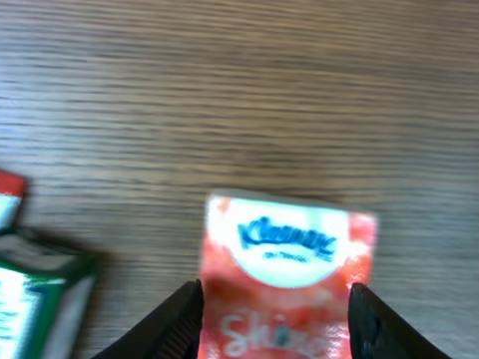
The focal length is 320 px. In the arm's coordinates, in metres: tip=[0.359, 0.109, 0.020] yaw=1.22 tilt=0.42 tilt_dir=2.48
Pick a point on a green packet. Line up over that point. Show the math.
Green packet: at (26, 277)
Where the gripper would land: (274, 296)
Offset right in the picture ≈ -0.071 m
Offset up in the picture ≈ 0.006 m
Picture right, in the arm's axes = (cos(yaw), sin(yaw)) = (cos(1.22), sin(1.22)) = (0.344, 0.939)
Picture up, in the arm's axes = (-sin(yaw), cos(yaw)) = (-0.939, 0.344)
Move = offset right · picture right + offset up · picture up = -0.071 · (0.344, 0.939) + 0.006 · (-0.939, 0.344) = (-0.030, -0.065) m
Goal = tip + move = (0.359, 0.109) + (-0.030, -0.065) = (0.329, 0.044) m
Length of the move = √((-0.030)² + (-0.065)²) = 0.072 m
Already lined up (within 0.02 m)? 0.072 ≥ 0.02, so no
